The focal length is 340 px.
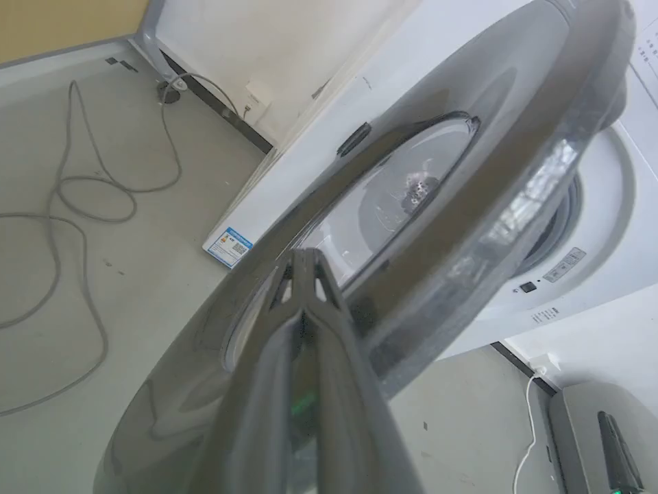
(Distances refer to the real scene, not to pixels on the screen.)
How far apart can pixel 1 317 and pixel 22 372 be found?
0.305 feet

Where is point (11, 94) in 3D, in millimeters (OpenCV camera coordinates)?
(-676, -325, 641)

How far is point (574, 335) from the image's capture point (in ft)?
4.482

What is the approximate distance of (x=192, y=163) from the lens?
0.881 m

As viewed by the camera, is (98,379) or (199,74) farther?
(199,74)

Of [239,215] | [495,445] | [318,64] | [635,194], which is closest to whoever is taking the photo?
[635,194]

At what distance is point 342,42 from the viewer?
886 mm

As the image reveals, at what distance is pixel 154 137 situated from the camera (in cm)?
84.2

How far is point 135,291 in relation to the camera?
2.080 feet

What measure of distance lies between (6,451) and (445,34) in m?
0.785

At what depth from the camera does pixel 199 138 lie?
0.946 metres

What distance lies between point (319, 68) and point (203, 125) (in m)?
0.384

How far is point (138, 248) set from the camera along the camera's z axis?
2.220 feet

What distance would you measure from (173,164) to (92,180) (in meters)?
0.203

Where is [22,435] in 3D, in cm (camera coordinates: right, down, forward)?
(-43.0, 26.6, 43.4)

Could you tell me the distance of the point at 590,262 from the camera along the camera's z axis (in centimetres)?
57.3

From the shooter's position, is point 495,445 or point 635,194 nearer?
point 635,194
